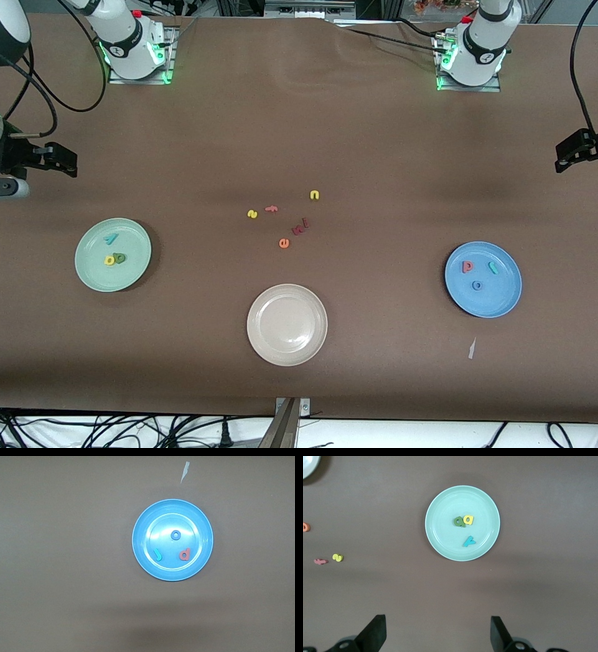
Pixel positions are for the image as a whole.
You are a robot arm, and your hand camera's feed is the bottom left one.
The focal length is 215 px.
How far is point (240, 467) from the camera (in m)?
0.526
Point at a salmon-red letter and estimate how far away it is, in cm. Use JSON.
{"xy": [185, 554], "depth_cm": 54.1}
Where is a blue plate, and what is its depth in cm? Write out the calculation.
Pixel: (146, 555)
Opposite edges: (172, 498), (172, 581)
Size in pixels = 581 - 498 = 83 px
True size ≈ 20.0 cm
Distance from the camera = focal length × true size / size in pixels = 215 × 20.0 / 83 = 51.8 cm
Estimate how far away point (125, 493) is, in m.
0.532
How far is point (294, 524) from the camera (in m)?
0.541
